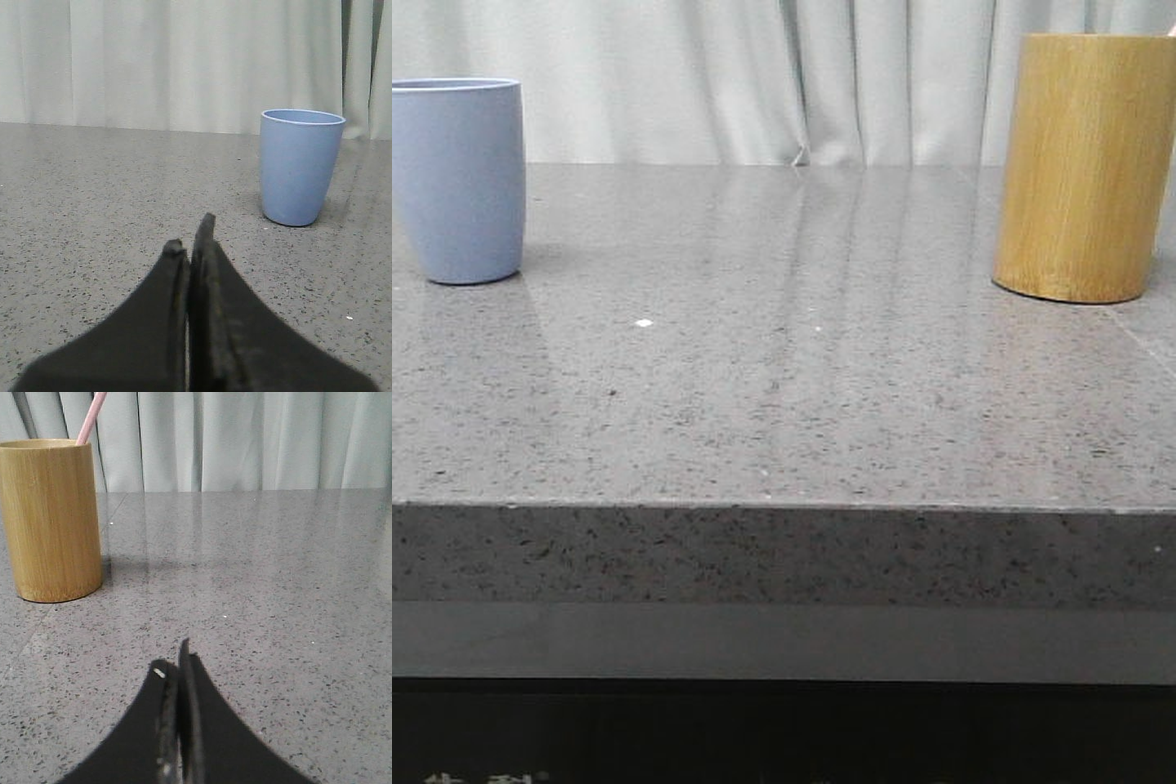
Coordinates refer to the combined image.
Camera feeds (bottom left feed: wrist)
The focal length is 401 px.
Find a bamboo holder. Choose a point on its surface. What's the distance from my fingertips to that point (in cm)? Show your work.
Where the fingertips would meet: pixel (179, 689), depth ~ 11.7 cm
Bamboo holder: pixel (48, 519), depth ~ 32.5 cm
Ahead = object depth - fingertip depth = 32.5 - 11.7 = 20.8 cm
Right of the fingertips ~ -10.0 cm
Down from the fingertips ~ -8.0 cm
Total distance = sqrt(ahead**2 + right**2 + down**2) = sqrt(20.8**2 + (-10.0)**2 + (-8.0)**2) = 24.4 cm
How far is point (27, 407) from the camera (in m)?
0.71
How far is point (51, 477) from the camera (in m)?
0.31
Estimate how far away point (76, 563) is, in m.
0.35
